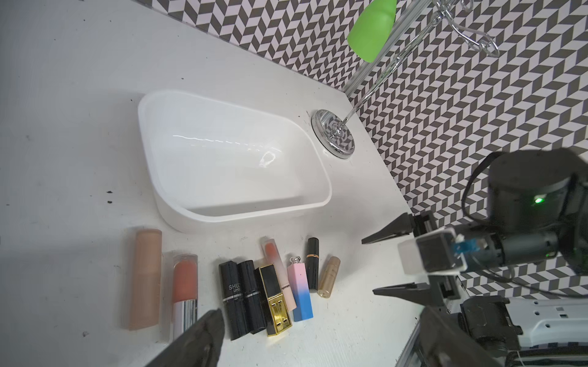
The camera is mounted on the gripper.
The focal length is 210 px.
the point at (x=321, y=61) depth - 0.692 metres.
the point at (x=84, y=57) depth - 0.272 metres.
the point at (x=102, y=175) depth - 0.223 metres.
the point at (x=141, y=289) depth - 0.191 metres.
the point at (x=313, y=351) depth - 0.278 metres.
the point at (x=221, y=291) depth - 0.240 metres.
